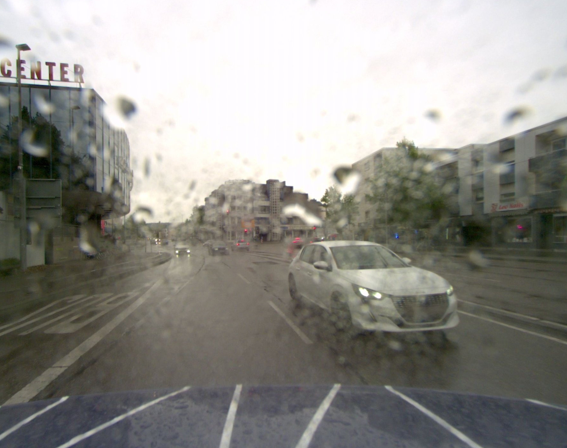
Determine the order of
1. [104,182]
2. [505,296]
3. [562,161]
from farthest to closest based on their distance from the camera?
[562,161]
[104,182]
[505,296]

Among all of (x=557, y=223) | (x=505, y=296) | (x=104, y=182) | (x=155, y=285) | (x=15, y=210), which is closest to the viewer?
(x=505, y=296)

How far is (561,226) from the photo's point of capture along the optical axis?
2416cm

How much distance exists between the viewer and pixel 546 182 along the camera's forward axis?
2530 cm

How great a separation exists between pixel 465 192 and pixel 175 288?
30.1m

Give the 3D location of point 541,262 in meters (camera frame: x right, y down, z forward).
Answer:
(11.50, 1.80, 15.14)

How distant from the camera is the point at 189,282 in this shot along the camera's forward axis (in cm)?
1104

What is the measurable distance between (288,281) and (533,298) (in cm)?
574

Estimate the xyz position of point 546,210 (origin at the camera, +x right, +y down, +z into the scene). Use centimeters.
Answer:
(1849, -82, 2420)

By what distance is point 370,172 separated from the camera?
167ft

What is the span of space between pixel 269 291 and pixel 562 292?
7.52 metres

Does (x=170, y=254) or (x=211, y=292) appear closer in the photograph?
(x=211, y=292)

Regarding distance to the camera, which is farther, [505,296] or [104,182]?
[104,182]

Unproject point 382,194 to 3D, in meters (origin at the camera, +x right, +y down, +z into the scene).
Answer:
(9.52, -2.87, 31.31)

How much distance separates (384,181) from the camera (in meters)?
30.7

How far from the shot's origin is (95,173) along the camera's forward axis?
18171 mm

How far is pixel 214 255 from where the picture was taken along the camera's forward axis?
1105 inches

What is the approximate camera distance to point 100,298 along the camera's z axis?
321 inches

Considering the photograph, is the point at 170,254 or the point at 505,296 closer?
the point at 505,296

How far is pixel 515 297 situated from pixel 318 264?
506 centimetres

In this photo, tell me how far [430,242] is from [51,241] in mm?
35925

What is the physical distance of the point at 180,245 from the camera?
3331 centimetres

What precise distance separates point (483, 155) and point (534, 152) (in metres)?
4.25
